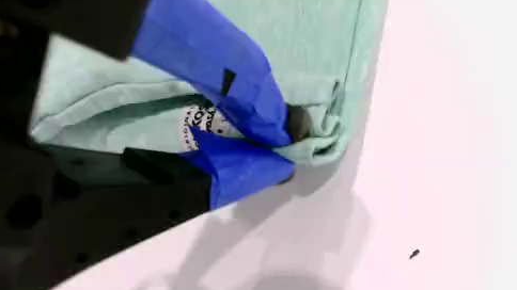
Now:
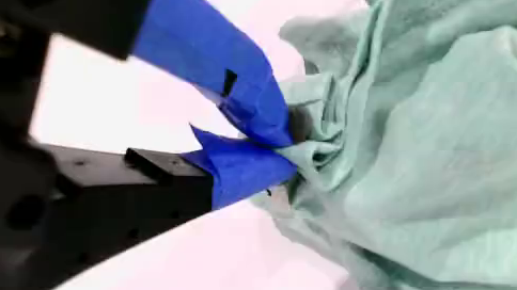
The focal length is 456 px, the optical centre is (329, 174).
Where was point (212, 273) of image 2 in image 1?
out of view
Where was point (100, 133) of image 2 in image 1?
out of view
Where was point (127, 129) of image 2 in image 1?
out of view
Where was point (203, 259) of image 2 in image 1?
out of view
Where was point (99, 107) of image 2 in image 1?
out of view
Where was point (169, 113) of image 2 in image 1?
out of view
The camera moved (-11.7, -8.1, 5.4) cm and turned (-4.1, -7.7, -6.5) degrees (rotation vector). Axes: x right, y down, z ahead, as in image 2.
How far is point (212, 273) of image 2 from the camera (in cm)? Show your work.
Same point in image 1: out of view, so can't triangulate
Depth by eye ≈ 18.8 cm
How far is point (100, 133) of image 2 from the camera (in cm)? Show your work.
Same point in image 1: out of view, so can't triangulate
Depth by eye ≈ 25.8 cm
